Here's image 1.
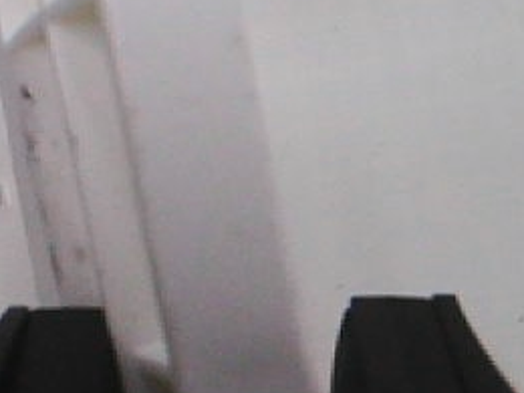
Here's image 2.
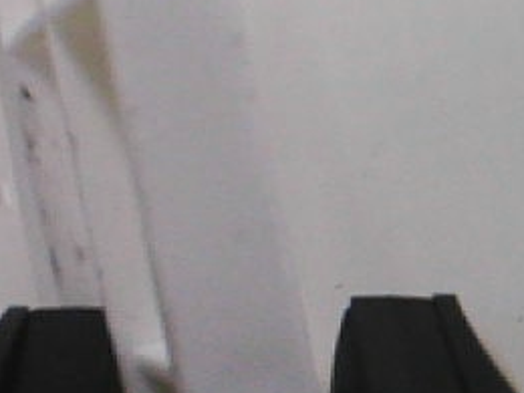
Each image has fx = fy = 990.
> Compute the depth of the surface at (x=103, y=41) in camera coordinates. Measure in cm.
9.4
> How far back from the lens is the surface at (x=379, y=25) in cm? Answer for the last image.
37.4
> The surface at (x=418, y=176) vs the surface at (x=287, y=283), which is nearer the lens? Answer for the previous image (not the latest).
surface at (x=287, y=283)
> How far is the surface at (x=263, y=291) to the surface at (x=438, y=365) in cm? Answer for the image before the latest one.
1.8
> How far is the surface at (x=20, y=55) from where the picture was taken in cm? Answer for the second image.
14.1
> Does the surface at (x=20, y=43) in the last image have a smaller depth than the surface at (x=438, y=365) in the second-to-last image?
No
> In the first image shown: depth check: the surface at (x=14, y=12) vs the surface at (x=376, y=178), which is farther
surface at (x=376, y=178)
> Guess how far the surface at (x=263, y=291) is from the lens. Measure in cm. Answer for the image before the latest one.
9.2
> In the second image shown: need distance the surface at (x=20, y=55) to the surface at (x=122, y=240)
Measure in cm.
4.7
